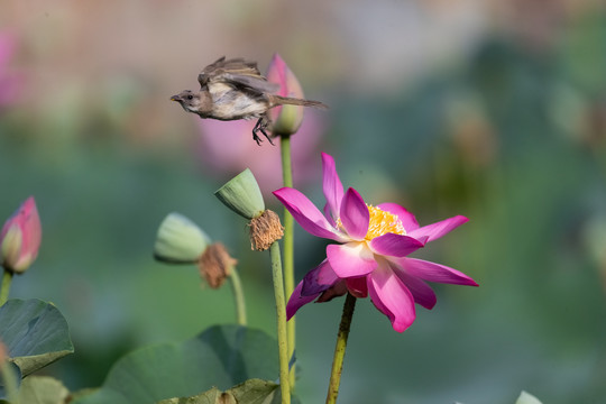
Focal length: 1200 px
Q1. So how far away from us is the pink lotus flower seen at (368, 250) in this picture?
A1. about 1.21 m

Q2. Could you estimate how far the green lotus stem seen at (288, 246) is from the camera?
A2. about 1.33 m

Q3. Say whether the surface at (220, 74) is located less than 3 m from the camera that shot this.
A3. yes

